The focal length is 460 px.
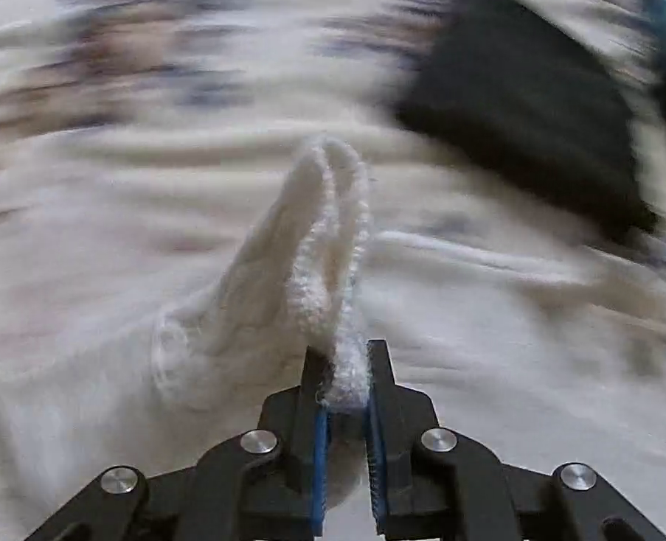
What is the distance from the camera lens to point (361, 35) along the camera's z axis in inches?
14.79

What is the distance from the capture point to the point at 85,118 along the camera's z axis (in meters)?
0.281

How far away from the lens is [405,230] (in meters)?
0.308

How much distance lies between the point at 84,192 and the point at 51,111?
8.3cm

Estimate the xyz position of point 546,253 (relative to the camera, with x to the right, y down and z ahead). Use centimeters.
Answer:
(17.0, -1.1, 33.5)

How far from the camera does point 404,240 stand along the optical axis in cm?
30.3

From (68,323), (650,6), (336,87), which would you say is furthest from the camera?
(650,6)

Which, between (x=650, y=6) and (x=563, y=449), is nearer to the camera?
(x=563, y=449)

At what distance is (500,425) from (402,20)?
0.373 meters

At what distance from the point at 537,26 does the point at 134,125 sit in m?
0.464

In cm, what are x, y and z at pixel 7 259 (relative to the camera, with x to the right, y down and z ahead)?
(-20.5, -0.2, 23.2)

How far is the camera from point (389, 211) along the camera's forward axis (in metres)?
0.311

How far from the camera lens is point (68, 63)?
294mm

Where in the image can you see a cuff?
[324,235]

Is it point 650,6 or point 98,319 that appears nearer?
point 98,319

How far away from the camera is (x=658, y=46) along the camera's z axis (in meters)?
0.546

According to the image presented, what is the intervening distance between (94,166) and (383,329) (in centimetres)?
21.7

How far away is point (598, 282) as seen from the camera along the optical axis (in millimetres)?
335

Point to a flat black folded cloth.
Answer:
[529, 109]
